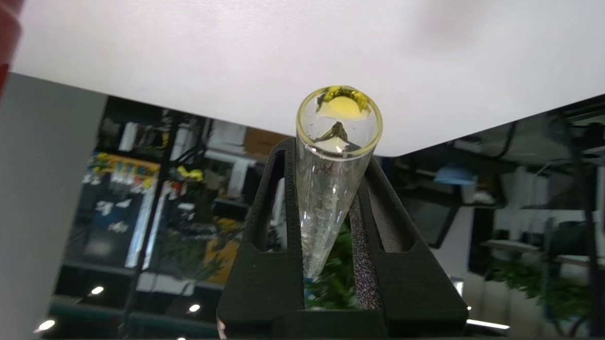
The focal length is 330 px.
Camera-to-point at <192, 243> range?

2.79 m

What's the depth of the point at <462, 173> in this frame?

1.79 m

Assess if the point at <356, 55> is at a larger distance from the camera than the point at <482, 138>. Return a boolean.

False

